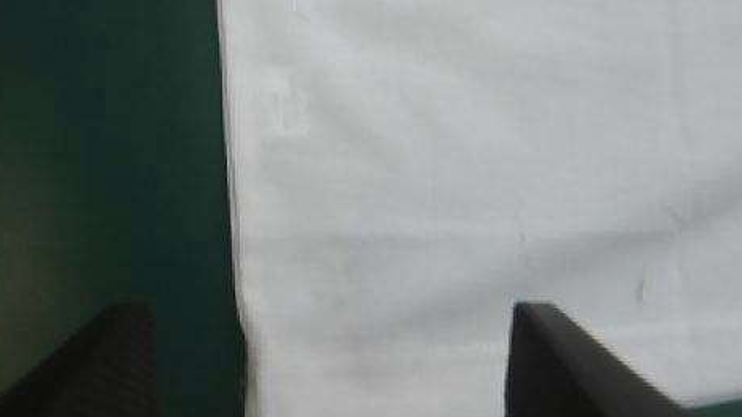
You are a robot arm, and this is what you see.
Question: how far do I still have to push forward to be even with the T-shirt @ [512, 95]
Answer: 113 mm

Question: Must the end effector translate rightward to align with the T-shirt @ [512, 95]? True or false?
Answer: true

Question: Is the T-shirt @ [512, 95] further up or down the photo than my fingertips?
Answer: up

